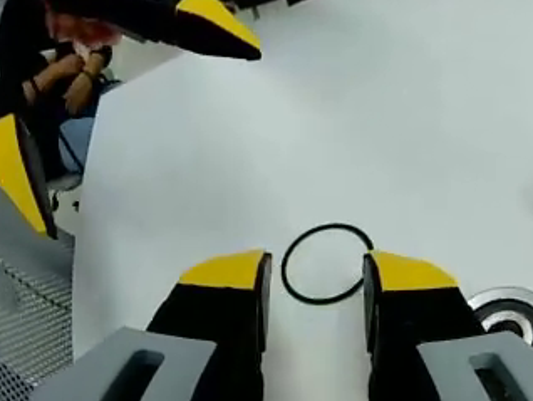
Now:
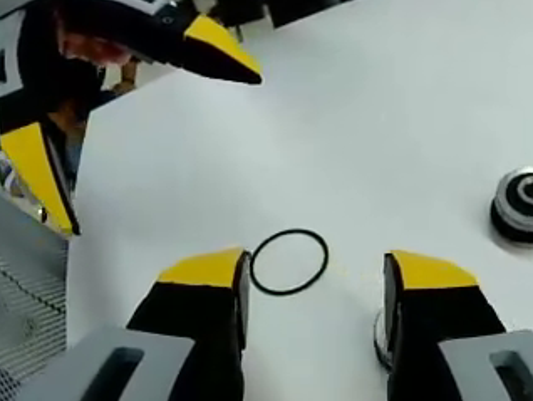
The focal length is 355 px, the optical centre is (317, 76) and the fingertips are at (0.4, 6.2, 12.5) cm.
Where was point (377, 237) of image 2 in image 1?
[426, 232]
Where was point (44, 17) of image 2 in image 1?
[29, 0]
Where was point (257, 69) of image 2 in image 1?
[256, 44]
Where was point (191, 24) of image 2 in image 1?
out of view
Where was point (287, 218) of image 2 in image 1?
[317, 211]
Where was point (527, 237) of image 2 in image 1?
out of view
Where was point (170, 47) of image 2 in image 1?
[162, 25]
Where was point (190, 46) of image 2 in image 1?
[182, 21]
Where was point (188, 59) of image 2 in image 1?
[182, 36]
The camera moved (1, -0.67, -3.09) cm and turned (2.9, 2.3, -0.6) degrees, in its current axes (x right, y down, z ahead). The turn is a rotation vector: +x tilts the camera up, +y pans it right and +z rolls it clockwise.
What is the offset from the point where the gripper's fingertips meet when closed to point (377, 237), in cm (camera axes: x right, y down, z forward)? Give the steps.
Same point in image 1: (426, 232)
Lens distortion: too large to triangulate
Estimated depth ≈ 17.3 cm
Right of the camera ≈ 3.2 cm
Down from the camera ≈ 8.6 cm
From the fingertips = (right, down, depth) - fingertips = (3.2, 8.6, 17.3) - (0.4, 6.2, 12.5) = (2.8, 2.4, 4.8) cm
Would closing now pinch that exact spot? no
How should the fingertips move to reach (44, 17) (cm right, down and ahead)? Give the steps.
Same point in image 1: (29, 0)
Lens distortion: too large to triangulate
Estimated depth ≈ 16.1 cm
Right of the camera ≈ -16.0 cm
Down from the camera ≈ -3.4 cm
From the fingertips = (right, down, depth) - fingertips = (-16.0, -3.4, 16.1) - (0.4, 6.2, 12.5) = (-16.4, -9.6, 3.6) cm
Would closing now pinch that exact spot? no
